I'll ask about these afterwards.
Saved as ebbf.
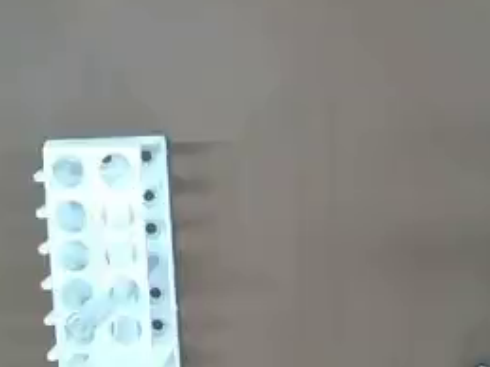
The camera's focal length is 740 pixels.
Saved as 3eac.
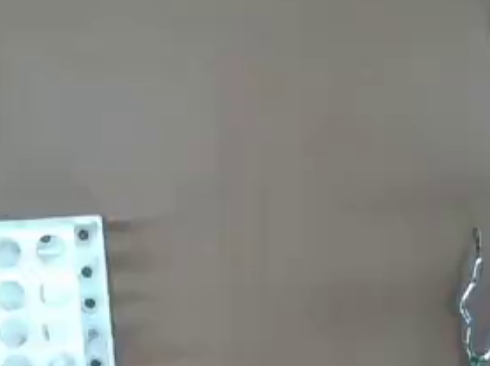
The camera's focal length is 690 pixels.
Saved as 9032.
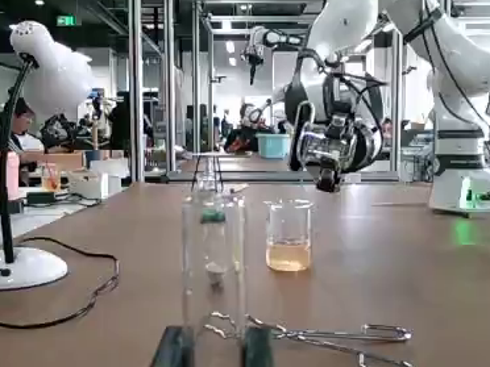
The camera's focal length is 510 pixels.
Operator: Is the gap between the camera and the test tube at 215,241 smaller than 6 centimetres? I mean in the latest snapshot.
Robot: no
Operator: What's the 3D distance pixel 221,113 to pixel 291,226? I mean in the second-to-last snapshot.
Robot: ~11.4 centimetres
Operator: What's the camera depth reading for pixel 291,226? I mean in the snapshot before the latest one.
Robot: ~59.3 centimetres
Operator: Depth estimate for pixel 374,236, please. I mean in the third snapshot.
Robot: ~99.8 centimetres
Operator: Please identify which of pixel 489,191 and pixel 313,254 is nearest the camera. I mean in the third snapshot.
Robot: pixel 313,254
